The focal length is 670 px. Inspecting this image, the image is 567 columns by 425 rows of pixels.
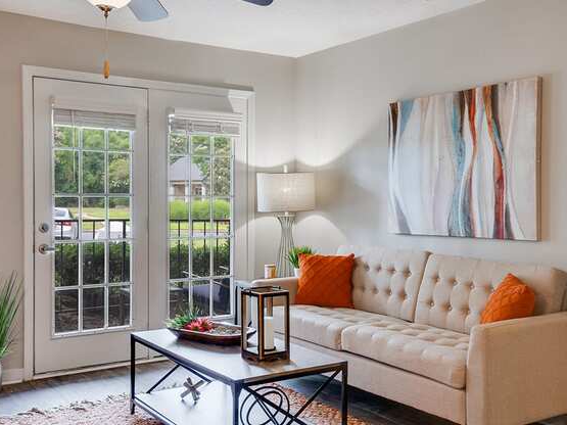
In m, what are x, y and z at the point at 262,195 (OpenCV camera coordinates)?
(-0.17, -0.13, 5.19)

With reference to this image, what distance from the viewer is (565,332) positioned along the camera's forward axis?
325 centimetres

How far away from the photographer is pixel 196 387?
3528 mm

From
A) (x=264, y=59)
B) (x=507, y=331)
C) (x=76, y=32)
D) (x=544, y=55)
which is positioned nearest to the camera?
(x=507, y=331)

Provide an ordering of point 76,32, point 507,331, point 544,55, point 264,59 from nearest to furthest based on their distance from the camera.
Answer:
1. point 507,331
2. point 544,55
3. point 76,32
4. point 264,59

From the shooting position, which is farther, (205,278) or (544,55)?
(205,278)

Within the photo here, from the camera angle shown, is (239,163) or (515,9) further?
(239,163)

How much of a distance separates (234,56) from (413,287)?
2426mm

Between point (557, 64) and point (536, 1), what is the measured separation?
39 centimetres

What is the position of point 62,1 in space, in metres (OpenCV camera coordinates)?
(-1.34, -1.28, 4.07)

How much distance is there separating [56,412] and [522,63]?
3286mm

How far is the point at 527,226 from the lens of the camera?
3.71 m

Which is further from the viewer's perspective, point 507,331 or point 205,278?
point 205,278

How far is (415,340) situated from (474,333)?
452mm

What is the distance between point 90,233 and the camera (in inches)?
186

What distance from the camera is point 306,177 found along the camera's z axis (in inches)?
205

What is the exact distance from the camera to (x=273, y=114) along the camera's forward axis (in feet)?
18.3

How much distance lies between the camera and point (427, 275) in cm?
406

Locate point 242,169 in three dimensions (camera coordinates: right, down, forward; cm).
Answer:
(-33, -35, 543)

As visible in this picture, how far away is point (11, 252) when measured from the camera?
4.43m

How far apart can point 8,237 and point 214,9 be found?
200 cm

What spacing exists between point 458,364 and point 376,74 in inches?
97.3

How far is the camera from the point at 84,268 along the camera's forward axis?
15.5 ft
